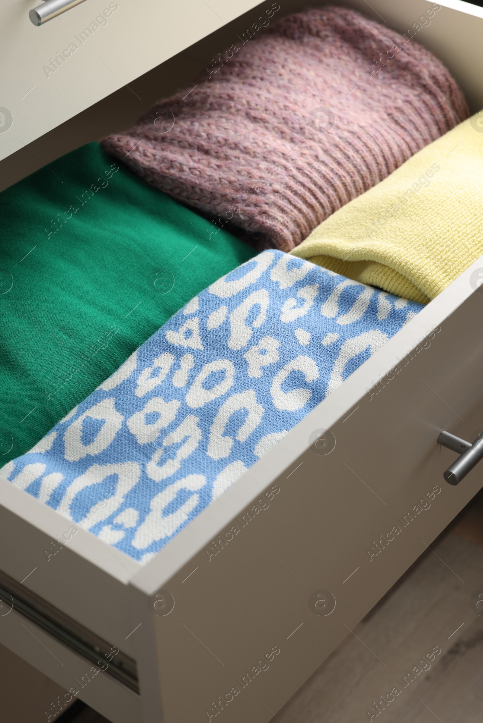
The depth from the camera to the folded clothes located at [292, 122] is 1.016 meters.
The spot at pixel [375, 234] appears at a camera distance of 0.920 meters.
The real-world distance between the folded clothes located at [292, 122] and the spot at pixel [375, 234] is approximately 0.166 meters.
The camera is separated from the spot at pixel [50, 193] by 1.004 meters.
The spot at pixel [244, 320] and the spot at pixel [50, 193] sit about 0.248 meters from each other.
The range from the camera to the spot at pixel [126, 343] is 0.911 meters.
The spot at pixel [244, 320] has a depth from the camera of 0.887 meters.
